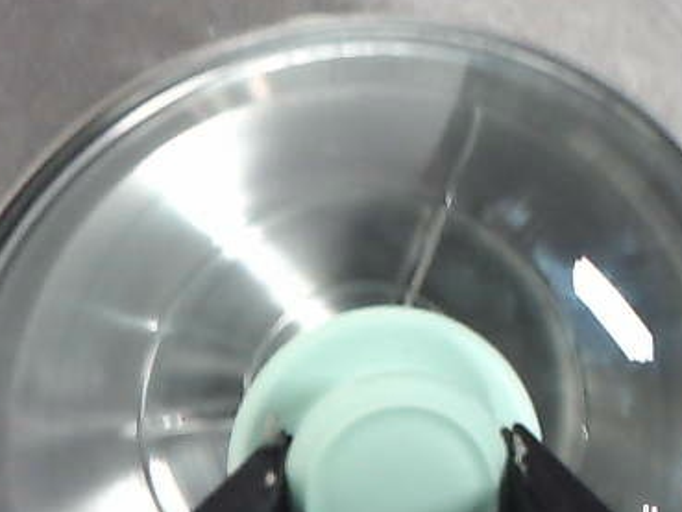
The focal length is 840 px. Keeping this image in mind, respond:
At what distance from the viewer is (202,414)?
0.616 feet

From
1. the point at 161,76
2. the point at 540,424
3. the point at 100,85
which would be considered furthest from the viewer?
the point at 100,85

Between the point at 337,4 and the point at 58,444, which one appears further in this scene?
the point at 337,4

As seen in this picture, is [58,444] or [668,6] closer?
[58,444]

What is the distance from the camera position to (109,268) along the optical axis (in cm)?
16.6

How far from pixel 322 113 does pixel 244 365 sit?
0.199 ft

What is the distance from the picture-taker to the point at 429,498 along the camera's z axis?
0.104m

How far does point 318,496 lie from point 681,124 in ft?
0.832

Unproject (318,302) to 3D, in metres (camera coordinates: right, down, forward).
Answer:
(-0.005, 0.010, 0.190)

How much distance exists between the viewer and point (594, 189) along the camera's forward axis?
0.538ft

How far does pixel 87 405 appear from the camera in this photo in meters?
0.171

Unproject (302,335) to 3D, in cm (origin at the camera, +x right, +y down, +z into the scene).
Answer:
(-0.6, 1.2, 12.4)

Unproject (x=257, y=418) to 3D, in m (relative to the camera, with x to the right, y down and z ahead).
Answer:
(-0.012, 0.024, 0.126)

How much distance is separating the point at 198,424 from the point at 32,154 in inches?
6.21

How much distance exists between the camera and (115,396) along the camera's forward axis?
0.176 meters

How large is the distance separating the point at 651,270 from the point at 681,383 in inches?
0.89

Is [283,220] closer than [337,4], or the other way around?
[283,220]

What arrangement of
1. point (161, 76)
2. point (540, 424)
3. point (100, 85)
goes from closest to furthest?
point (161, 76)
point (540, 424)
point (100, 85)

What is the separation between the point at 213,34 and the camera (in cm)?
30.9

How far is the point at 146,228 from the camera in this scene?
0.167 metres

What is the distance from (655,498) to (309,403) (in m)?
0.085

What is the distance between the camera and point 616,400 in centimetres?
16.8

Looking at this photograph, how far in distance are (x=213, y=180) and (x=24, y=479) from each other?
6.6 cm
